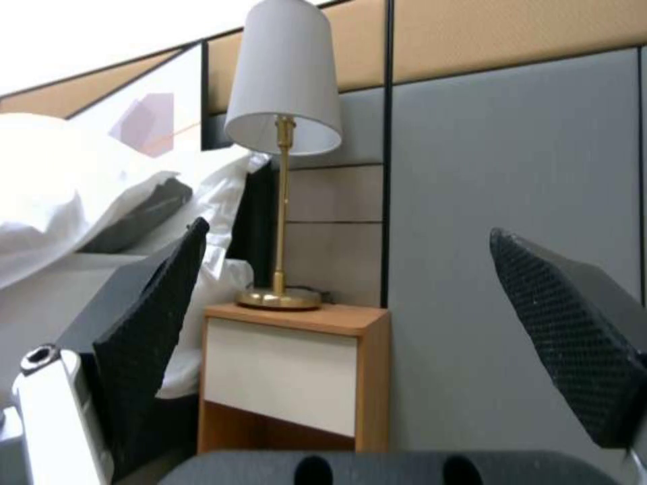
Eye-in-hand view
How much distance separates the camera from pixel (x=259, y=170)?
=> About 40.4 in
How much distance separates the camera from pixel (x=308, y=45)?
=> About 30.3 in
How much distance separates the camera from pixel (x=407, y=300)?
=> About 33.9 in
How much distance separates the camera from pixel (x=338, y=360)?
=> About 24.3 in
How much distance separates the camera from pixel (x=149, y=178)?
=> About 27.0 in
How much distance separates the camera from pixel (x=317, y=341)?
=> About 24.9 in
